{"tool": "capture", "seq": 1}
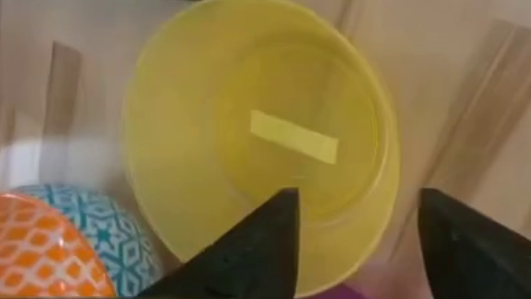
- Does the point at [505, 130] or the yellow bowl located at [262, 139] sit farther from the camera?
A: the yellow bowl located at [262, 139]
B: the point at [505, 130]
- A
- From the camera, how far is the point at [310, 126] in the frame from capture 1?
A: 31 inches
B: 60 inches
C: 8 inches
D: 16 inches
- C
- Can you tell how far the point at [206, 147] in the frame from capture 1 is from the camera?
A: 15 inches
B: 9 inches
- B
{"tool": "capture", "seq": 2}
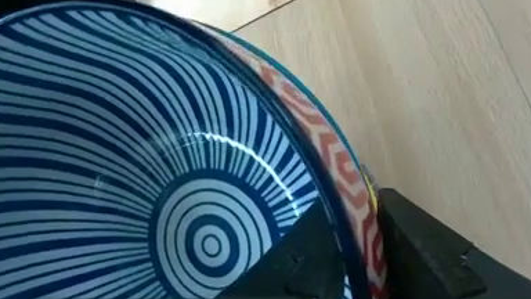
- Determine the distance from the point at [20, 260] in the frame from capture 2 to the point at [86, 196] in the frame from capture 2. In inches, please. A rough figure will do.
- 1 inch
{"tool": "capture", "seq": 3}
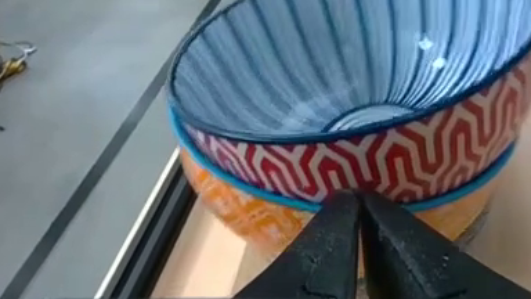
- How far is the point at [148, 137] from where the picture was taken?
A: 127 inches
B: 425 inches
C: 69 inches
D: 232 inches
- C
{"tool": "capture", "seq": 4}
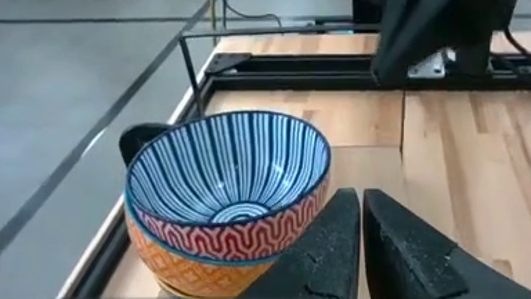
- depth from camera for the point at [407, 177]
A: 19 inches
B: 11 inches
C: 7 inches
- A
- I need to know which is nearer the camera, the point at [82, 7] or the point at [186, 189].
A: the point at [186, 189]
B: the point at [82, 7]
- A
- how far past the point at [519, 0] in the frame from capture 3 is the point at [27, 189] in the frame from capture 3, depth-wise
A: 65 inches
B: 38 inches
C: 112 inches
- A
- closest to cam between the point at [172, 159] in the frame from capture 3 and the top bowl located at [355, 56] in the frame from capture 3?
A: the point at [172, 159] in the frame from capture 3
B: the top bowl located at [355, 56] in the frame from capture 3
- B
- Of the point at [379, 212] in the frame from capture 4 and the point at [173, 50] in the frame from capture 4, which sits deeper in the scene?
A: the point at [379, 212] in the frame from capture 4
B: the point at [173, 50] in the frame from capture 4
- B
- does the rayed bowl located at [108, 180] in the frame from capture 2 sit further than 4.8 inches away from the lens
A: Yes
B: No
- A
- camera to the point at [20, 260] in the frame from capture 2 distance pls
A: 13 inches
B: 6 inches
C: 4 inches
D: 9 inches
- B
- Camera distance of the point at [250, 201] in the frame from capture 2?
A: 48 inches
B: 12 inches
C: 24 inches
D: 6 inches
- D
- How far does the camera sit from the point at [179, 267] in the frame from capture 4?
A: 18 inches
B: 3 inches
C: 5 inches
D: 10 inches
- D
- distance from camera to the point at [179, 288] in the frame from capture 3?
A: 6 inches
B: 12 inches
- B
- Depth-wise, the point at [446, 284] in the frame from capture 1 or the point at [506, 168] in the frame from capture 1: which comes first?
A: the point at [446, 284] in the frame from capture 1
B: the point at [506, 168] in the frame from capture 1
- A
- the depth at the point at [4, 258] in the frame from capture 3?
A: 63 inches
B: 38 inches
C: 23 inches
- A
